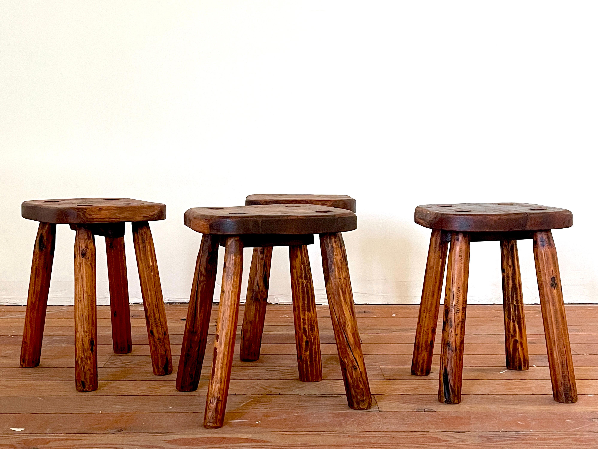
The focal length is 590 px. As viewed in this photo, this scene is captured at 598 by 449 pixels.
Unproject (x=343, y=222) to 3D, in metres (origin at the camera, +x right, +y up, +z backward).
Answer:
(0.10, 0.01, -1.33)

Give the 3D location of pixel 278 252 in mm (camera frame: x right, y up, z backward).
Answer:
(-86, -117, -2521)

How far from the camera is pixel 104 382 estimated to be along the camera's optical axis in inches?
61.4

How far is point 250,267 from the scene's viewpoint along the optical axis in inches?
74.0

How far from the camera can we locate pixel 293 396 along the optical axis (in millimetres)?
1452

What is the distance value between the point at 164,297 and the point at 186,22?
3.78 feet

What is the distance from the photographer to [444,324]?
1.43 metres

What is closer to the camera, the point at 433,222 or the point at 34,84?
the point at 433,222

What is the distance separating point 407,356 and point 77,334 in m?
0.93

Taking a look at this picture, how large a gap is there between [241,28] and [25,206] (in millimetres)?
1237

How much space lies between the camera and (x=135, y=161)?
98.1 inches

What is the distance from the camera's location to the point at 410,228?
2.53 metres

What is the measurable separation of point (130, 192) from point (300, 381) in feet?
4.26

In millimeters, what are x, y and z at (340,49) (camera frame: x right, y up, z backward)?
(171, 719, -2453)

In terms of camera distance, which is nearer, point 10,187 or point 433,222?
point 433,222

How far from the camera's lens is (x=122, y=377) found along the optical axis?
160 centimetres

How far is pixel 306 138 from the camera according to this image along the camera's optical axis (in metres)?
2.49

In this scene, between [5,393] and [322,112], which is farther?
[322,112]

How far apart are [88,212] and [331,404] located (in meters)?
0.76

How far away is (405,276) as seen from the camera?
254cm

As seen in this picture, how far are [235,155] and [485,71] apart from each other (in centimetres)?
109
